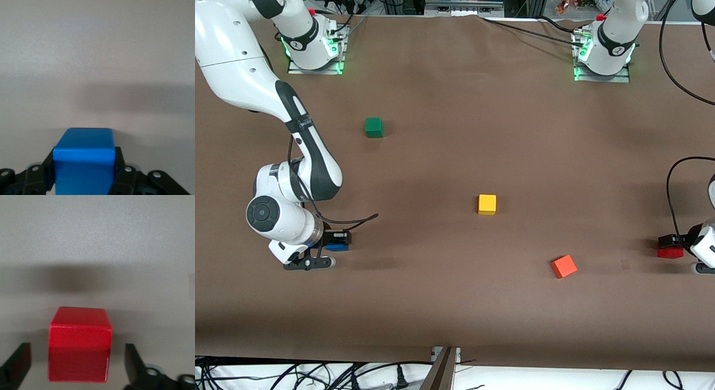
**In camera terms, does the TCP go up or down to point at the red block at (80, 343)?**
up

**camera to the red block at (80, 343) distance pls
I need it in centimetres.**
~14.2 cm

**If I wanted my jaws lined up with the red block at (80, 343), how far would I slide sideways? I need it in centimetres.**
right by 0.4 cm

